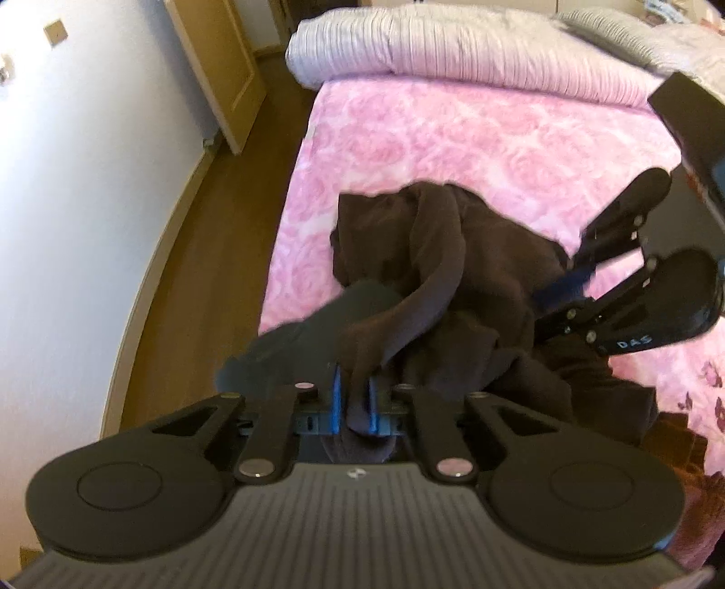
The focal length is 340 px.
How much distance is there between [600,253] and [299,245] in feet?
1.062

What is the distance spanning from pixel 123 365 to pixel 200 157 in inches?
41.53

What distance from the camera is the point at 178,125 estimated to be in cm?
128.3

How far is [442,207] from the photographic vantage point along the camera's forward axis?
0.833ft

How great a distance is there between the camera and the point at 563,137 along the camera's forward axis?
19.24 inches

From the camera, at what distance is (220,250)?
3.802 feet

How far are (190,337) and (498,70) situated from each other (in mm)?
1129

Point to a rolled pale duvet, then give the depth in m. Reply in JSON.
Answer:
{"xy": [453, 45], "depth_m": 0.564}

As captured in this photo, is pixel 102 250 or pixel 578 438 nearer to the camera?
pixel 578 438

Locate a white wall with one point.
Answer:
(68, 227)

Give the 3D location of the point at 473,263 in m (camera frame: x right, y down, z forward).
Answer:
(0.082, -0.019, 0.226)

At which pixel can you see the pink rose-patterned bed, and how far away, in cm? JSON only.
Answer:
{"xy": [453, 136], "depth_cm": 50.3}

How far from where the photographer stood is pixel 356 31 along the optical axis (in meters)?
0.568

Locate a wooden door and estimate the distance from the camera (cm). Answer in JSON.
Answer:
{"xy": [218, 68], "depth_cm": 135.4}

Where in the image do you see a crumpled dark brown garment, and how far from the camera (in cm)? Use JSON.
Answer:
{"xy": [453, 254], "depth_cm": 21.4}

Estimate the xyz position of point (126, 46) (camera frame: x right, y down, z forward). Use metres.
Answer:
(-0.983, -1.043, 0.886)

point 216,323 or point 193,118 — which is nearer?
point 216,323

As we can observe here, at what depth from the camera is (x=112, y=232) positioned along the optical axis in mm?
937

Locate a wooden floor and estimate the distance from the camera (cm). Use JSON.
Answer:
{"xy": [204, 249], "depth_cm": 117.8}

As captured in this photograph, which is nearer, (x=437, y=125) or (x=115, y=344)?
(x=437, y=125)

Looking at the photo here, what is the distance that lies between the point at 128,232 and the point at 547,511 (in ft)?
4.365

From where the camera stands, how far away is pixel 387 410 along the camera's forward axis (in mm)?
99

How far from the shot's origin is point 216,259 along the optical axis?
44.77 inches
